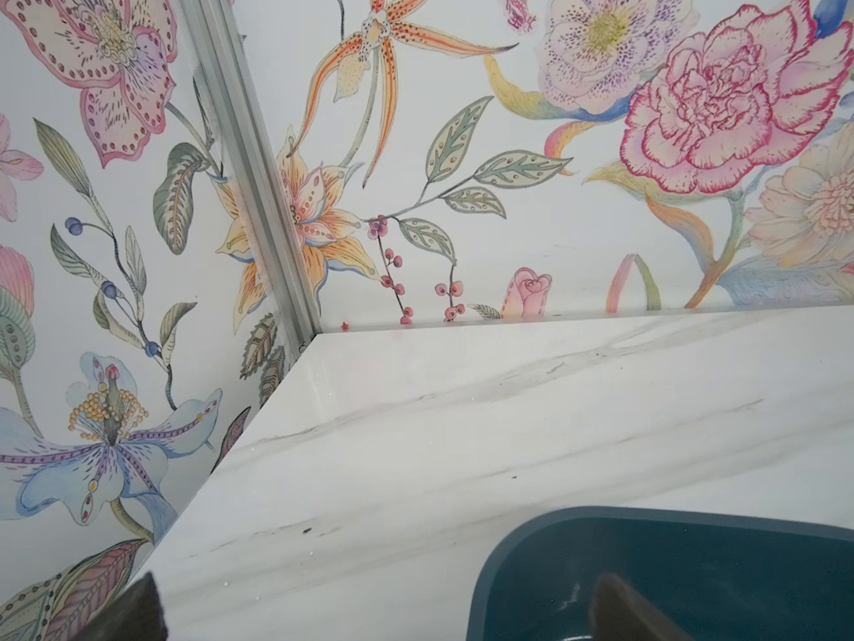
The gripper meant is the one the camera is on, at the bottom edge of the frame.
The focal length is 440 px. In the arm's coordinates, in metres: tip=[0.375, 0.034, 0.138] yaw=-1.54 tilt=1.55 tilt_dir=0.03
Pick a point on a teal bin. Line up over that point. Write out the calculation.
Teal bin: pixel (840, 603)
Spot straight below the gripper: below the picture
Error right in the picture: about 0.154 m
Error up in the picture: about 0.038 m
Picture right, in the arm's axes = (cos(yaw), sin(yaw)) = (cos(-1.54), sin(-1.54)) = (0.031, -1.000)
Picture up, in the arm's axes = (-sin(yaw), cos(yaw)) = (1.000, 0.031)
Move = error right * picture right + error up * picture up = 0.154 * (0.031, -1.000) + 0.038 * (1.000, 0.031) = (0.043, -0.153) m
New position = tip + move = (0.375, 0.034) + (0.043, -0.153) = (0.418, -0.119) m
Length of the move = sqrt(0.043^2 + (-0.153)^2) = 0.159 m
Lined up before the move (within 0.02 m)? 0.159 >= 0.02, so no
